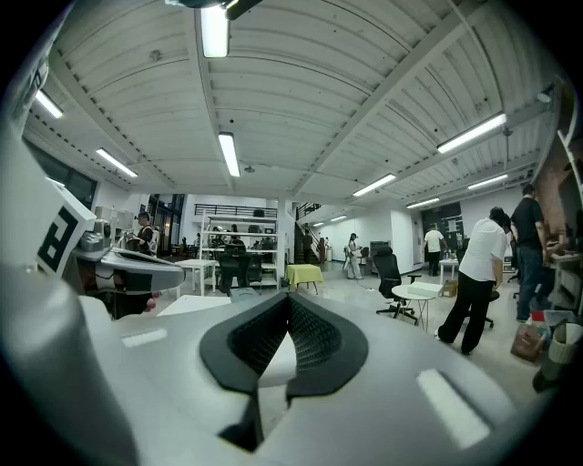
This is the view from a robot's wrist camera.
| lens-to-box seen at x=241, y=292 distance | 0.78 m. |
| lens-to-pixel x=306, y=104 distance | 1.41 m. |
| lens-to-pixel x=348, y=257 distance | 4.27 m. |
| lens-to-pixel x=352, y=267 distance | 4.27 m. |
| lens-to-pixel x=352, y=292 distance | 3.05 m. |
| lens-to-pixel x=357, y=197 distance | 4.33 m. |
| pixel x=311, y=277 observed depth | 2.96 m. |
